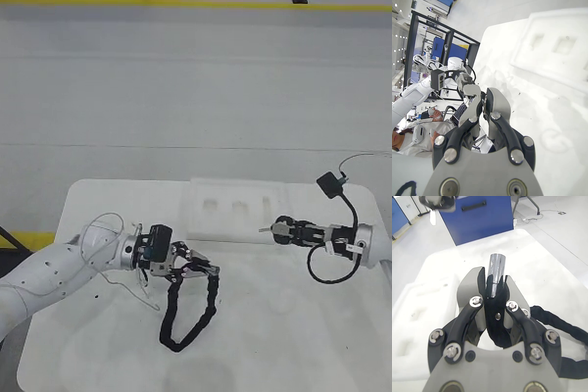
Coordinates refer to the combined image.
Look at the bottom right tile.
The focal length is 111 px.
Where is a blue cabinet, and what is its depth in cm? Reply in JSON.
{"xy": [478, 213], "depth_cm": 60.6}
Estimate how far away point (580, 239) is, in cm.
148.2
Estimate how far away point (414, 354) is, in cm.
22.9
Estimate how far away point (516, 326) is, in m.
0.079
